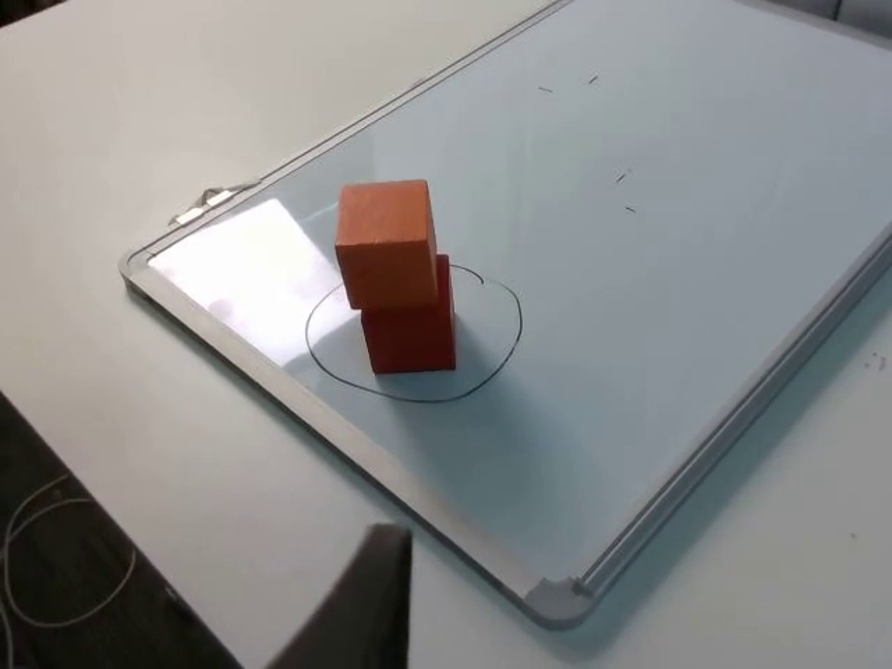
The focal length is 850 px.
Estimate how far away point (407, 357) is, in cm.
49.1
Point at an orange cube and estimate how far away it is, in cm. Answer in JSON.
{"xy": [385, 247], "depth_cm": 43.3}
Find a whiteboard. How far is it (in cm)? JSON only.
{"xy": [658, 174], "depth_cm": 61.1}
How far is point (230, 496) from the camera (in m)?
0.459
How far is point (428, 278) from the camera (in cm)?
44.6
